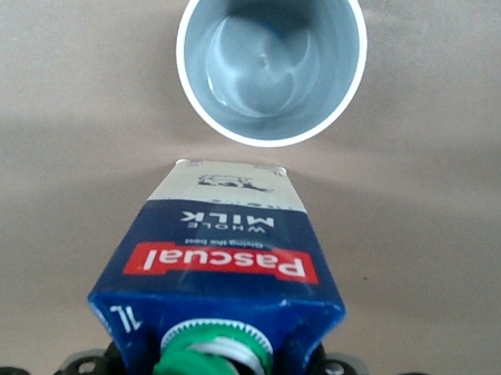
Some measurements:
Query: How do I get my jaws over to the cup seen at x=272, y=36? Need all three directions. I need it in cm.
Result: 2.4 right, 14.4 up, 11.6 forward
